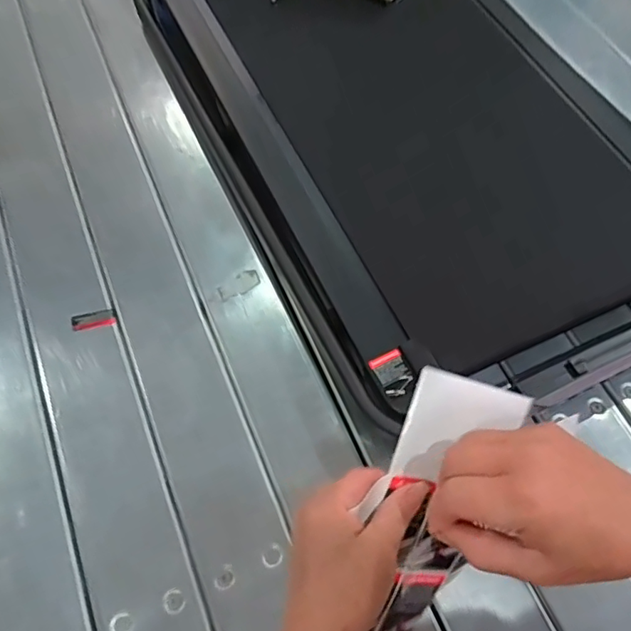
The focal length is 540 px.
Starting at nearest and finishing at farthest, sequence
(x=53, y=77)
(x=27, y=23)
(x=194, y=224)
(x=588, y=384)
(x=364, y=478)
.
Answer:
(x=364, y=478) < (x=588, y=384) < (x=194, y=224) < (x=53, y=77) < (x=27, y=23)

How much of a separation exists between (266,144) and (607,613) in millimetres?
678

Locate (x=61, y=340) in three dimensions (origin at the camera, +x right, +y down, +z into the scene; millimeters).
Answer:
(-302, 38, 699)

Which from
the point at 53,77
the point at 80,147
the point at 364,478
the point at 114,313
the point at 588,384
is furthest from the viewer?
the point at 53,77

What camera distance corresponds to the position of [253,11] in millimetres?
930

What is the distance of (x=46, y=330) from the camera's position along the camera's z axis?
71.0 cm

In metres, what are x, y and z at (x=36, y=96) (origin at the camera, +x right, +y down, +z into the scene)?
(-0.431, -0.334, 0.967)

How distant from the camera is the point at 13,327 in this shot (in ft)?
2.356

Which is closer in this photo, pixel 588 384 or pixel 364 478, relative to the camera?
pixel 364 478

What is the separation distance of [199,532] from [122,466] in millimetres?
117

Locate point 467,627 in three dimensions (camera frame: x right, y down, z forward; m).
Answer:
(0.147, 0.303, 0.478)

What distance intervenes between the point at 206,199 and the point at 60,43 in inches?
18.31

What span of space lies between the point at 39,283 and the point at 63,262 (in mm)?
40

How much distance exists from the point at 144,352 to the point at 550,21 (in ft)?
3.215

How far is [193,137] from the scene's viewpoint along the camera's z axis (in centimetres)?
89.2

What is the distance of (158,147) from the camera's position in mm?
888

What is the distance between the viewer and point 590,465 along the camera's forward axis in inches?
9.26

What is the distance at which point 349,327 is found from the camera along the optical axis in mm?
608

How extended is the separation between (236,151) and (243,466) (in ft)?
1.383

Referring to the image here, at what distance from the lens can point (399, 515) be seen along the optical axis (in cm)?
29.9

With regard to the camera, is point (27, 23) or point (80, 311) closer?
point (80, 311)

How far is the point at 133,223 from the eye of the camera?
0.802 metres

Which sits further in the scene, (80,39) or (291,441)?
(80,39)
